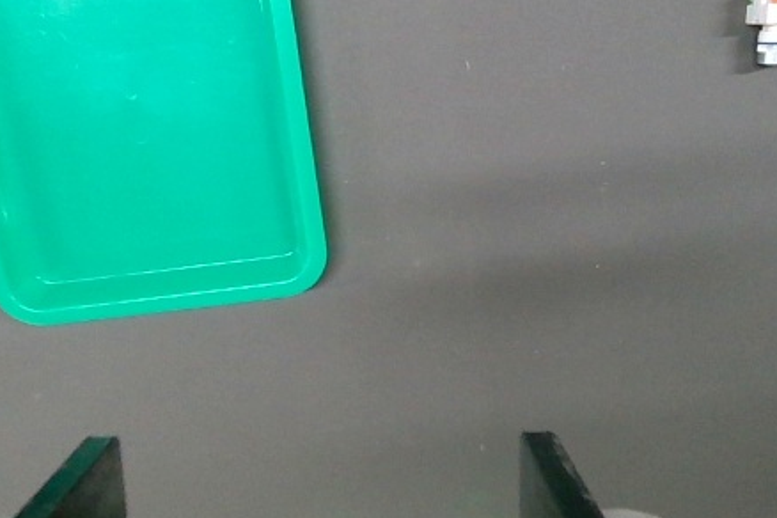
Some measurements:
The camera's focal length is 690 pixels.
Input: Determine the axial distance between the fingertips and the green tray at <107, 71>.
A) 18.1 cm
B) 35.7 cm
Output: B)
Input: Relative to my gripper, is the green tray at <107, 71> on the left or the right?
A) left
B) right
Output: A)
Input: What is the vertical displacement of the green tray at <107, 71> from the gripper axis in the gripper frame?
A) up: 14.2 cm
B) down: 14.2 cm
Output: A)
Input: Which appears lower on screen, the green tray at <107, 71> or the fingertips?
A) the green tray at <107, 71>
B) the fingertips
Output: B)
